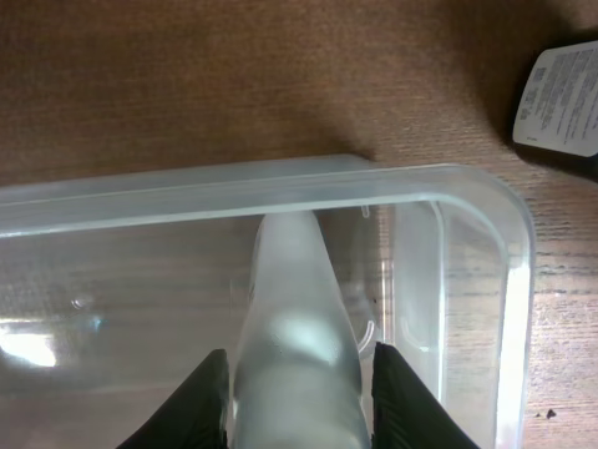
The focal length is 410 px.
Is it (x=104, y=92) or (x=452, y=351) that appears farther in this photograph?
(x=452, y=351)

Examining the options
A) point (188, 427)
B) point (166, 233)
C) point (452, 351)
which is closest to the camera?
point (188, 427)

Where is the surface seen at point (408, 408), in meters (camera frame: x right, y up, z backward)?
(0.018, -0.030, -0.067)

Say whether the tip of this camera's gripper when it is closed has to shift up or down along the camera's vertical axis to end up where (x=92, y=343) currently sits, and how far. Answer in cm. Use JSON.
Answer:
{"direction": "down", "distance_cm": 2.7}

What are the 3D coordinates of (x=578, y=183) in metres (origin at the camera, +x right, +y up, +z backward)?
(0.127, 0.018, -0.187)

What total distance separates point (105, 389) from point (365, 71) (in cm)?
20.7

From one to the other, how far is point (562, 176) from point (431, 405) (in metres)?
0.16

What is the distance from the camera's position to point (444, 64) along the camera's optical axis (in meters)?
0.17

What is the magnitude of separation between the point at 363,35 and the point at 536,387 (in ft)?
0.66

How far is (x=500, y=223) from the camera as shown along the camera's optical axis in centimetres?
8.6

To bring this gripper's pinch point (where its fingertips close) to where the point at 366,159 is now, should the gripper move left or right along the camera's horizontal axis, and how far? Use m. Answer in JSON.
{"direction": "right", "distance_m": 0.033}

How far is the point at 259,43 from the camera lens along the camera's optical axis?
0.16 metres

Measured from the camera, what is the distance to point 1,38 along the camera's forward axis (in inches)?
6.32

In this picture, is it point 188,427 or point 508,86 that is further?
point 508,86

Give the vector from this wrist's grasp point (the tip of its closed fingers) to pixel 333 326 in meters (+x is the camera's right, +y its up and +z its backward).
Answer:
(0.011, 0.011, 0.000)

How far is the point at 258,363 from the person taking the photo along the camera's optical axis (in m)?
0.09

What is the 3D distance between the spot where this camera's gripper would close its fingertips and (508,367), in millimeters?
55

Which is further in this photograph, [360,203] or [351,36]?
[351,36]

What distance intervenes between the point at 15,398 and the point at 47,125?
15.2cm

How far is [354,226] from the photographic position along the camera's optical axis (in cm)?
18.9

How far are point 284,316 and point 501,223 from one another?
5.1cm

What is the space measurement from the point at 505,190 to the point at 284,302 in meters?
0.06

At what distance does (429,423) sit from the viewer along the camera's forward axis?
6.2 centimetres

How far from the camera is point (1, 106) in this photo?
169 millimetres

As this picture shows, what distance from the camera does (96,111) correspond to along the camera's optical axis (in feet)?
0.56

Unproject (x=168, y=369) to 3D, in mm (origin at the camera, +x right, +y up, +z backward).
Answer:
(-69, -77, -211)

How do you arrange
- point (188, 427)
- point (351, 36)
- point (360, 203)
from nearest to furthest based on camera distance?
point (188, 427), point (360, 203), point (351, 36)
